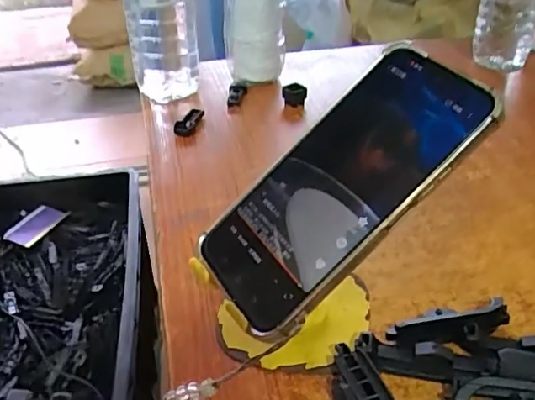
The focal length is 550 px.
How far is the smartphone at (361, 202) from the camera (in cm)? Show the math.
Edges: (228, 300), (457, 71)
Real span across the view ≈ 17.2 cm
Span in the image = √((457 - 228)² + (300 - 71)²) = 324 px
Depth = focal length × real span / span in the image = 550 × 17.2 / 324 = 29.2 cm
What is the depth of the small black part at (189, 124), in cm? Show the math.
Edges: (175, 134), (204, 111)
Real span across the view ≈ 3.6 cm
Span in the image = √((204 - 175)² + (134 - 111)²) = 37 px
Depth = focal length × real span / span in the image = 550 × 3.6 / 37 = 53.5 cm
